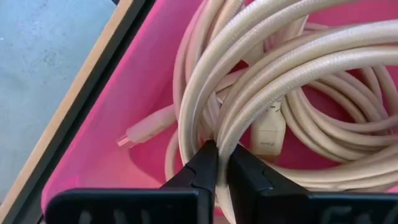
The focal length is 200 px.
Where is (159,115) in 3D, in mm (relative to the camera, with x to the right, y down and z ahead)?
(-25, 1, 125)

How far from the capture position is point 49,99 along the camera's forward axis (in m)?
1.04

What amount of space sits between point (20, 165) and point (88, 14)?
92.7 cm

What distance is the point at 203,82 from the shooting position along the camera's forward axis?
88 millimetres

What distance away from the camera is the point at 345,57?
7.3 cm

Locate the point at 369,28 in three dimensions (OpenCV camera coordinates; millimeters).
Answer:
(60, -30, 71)

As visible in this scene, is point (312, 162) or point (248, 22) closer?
point (248, 22)

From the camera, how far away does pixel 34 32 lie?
99.3 centimetres

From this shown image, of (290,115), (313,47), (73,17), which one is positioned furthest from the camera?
(73,17)

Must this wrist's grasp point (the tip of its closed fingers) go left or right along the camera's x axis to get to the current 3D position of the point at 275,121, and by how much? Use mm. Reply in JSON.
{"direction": "right", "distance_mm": 29}

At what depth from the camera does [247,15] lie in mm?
77

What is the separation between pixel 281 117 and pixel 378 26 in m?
0.05

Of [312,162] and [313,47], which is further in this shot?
[312,162]

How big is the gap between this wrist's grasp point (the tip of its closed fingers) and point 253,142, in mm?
19

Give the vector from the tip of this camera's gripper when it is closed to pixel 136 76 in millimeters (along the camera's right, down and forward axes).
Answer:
(-48, -41, 6)

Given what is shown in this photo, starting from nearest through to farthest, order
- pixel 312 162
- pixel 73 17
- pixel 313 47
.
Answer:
pixel 313 47 → pixel 312 162 → pixel 73 17

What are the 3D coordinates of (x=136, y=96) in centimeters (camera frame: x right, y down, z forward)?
(-4.0, -1.1, 12.5)

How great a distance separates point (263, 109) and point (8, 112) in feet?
4.79

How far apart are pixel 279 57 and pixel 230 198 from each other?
0.217ft

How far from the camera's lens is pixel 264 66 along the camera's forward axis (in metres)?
0.08

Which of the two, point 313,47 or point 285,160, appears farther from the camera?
point 285,160

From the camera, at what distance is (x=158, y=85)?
135mm

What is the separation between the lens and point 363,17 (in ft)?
0.41

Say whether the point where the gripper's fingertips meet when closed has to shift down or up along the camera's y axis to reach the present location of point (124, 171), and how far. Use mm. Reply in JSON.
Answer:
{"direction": "down", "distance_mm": 23}

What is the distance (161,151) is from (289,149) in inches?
3.45

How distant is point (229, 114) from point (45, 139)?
130 mm

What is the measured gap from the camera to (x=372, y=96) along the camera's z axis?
0.371 feet
